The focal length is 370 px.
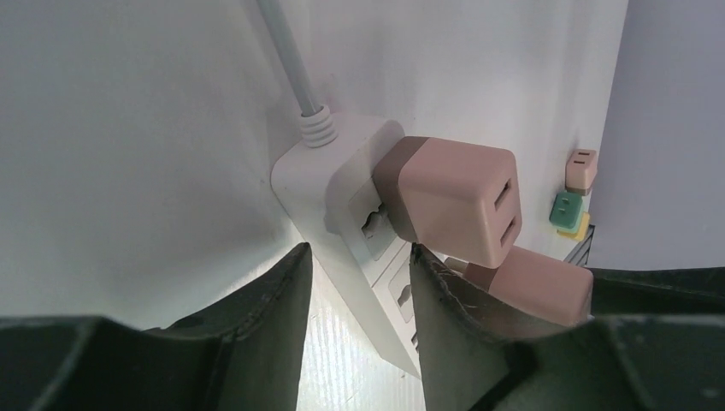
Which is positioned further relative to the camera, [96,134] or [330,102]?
[330,102]

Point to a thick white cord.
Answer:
(285, 60)

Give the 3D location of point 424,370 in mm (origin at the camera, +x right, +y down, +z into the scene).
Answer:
(18, 50, 112)

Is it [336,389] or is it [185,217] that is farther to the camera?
[336,389]

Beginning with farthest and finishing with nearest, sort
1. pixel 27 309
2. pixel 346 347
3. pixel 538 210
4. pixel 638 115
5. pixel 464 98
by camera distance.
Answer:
pixel 638 115 > pixel 538 210 > pixel 464 98 > pixel 346 347 > pixel 27 309

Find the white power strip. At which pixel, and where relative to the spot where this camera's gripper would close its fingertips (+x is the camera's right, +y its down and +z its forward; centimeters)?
(333, 171), offset (-0.9, -3.0, -2.4)

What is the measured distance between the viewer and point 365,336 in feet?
0.685

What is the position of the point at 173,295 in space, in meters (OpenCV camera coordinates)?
(-0.063, 0.029, 0.121)

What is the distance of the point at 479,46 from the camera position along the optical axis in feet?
0.771

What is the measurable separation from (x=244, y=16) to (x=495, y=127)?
0.211 meters

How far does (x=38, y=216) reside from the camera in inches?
3.57

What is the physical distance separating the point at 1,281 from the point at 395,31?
0.167 metres

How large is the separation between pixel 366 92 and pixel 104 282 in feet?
0.403

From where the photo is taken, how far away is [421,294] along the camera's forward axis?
116mm

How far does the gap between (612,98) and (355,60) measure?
1.988 ft

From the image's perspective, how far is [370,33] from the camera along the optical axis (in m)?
0.161

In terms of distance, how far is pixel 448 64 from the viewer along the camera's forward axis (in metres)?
0.213

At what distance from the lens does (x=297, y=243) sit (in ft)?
0.511

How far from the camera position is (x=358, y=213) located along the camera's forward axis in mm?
137
